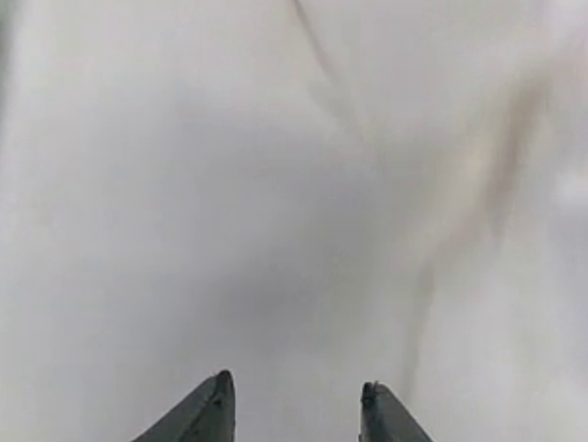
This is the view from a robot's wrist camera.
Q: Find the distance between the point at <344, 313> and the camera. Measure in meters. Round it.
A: 0.25
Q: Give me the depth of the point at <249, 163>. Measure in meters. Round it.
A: 0.23
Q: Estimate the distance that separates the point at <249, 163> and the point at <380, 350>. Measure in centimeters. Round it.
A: 8
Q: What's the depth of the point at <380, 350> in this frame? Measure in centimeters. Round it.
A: 26
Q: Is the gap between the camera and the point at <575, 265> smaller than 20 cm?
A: nope
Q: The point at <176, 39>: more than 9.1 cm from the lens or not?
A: yep
